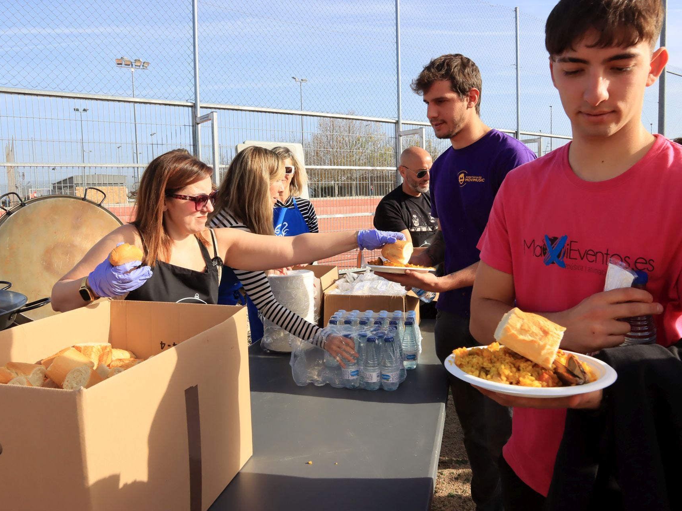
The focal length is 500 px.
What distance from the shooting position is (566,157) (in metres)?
1.34

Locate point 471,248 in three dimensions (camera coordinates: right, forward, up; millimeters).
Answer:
(692, 2612, 39)

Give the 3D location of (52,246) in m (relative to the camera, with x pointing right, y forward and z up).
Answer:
(-2.38, 4.19, 0.08)

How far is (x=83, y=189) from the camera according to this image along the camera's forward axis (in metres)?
4.83

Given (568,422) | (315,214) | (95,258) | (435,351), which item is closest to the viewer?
(568,422)

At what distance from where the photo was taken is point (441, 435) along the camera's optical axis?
5.75 ft

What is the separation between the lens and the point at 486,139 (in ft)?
8.68

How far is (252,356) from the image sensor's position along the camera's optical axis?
261cm

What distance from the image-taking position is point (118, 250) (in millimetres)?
1705

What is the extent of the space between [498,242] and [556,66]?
0.49m

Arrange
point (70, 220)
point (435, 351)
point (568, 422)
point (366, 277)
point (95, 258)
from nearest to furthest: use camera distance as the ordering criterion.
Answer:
point (568, 422)
point (95, 258)
point (435, 351)
point (366, 277)
point (70, 220)

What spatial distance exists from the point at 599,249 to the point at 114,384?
43.8 inches

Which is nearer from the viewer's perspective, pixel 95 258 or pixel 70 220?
pixel 95 258

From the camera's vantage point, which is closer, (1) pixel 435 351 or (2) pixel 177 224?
(2) pixel 177 224

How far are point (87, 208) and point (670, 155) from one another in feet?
14.7

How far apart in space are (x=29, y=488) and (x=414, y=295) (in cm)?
228

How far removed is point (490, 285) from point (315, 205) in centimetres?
565

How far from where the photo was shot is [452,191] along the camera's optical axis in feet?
8.80

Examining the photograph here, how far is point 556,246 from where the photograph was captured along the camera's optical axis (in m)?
1.27

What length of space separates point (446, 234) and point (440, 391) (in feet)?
3.15

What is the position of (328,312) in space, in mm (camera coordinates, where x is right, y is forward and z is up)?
(-72, 2945, -337)

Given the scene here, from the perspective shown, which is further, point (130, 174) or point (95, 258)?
point (130, 174)

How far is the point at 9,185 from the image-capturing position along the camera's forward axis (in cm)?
449
